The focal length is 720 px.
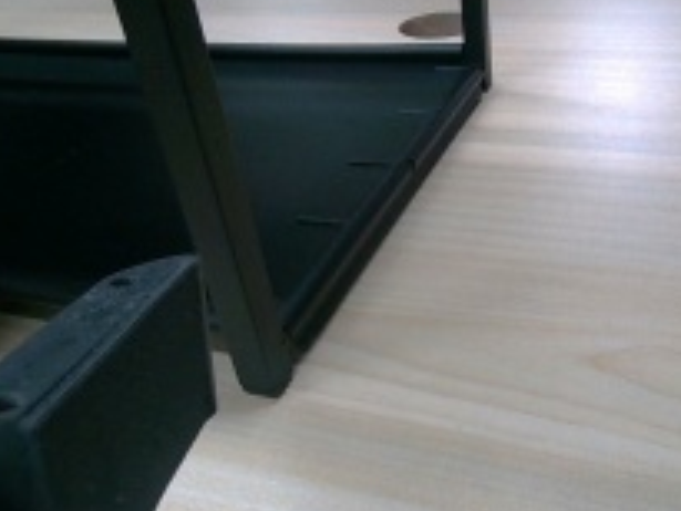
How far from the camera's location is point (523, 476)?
0.385ft

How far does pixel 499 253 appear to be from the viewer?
0.169 metres

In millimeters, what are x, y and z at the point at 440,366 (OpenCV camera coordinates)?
(20, 22, 141)

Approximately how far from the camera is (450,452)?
4.87 inches

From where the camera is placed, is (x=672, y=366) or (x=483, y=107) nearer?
(x=672, y=366)

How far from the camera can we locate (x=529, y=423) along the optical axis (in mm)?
126

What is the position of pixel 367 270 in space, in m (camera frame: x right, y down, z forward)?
(0.007, 0.003, 0.170)

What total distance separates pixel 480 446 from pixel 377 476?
18mm

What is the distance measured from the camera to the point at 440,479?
4.72 inches

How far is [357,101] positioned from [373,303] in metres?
0.091

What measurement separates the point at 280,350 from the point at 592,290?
6.8cm

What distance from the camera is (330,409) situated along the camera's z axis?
0.447 feet

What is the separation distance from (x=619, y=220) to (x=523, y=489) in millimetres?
85

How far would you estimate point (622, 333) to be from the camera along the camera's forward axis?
0.461ft

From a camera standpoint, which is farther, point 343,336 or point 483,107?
point 483,107

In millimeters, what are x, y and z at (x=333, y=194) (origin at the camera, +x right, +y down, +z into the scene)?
(-1, -15, 182)

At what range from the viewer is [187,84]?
105mm

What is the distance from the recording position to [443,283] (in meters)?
0.163

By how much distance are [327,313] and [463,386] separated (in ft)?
0.116
